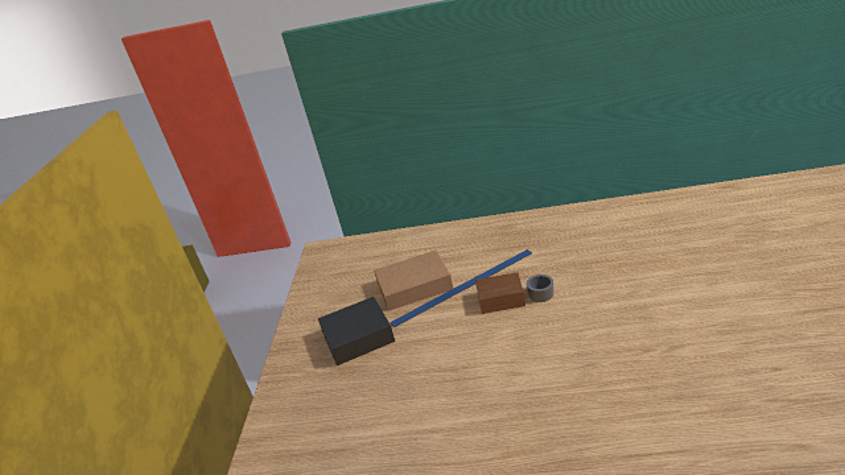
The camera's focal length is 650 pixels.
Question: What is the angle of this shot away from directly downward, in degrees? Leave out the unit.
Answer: 58

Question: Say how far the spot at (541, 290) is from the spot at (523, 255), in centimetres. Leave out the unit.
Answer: 13.7

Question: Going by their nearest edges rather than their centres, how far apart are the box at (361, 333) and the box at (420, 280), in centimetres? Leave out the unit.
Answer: 1.6

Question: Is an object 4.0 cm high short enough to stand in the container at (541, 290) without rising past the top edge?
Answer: No.

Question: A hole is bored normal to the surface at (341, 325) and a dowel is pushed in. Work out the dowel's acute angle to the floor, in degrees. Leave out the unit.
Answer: 90

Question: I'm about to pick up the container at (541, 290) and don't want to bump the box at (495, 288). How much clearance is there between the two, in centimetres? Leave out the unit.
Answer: 0.8

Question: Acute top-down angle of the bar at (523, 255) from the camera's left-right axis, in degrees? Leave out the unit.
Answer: 31

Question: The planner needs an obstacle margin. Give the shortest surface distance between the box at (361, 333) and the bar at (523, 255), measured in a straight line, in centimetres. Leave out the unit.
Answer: 0.8

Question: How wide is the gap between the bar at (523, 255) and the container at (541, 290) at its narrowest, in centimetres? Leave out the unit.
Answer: 8.0

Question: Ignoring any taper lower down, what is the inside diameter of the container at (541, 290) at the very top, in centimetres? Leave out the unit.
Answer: 3.4

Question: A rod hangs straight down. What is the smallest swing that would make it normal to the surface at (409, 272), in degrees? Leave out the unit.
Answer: 0

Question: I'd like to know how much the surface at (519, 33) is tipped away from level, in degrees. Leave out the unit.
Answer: 90

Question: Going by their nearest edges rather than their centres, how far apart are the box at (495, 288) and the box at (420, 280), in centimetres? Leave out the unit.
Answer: 4.6

